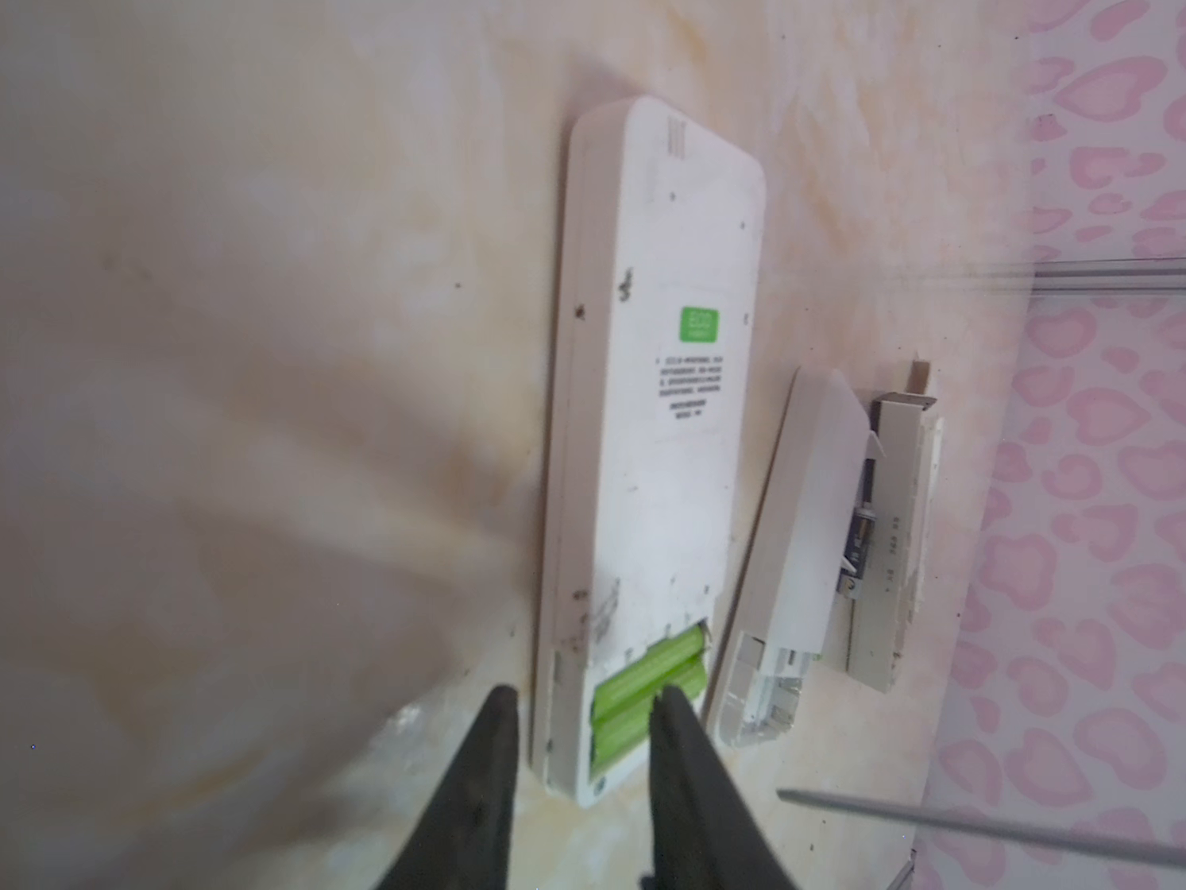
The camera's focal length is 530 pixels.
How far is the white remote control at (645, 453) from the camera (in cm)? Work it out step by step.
Physical span ≈ 13.5 cm
Endpoints: (622, 781), (670, 107)
Span in the image = √((670 − 622)² + (781 − 107)²) = 676 px
Depth = focal length × physical span / span in the image = 530 × 13.5 / 676 = 10.6 cm
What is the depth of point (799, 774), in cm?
26.8
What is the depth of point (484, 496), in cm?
10.2
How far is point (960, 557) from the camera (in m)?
0.587
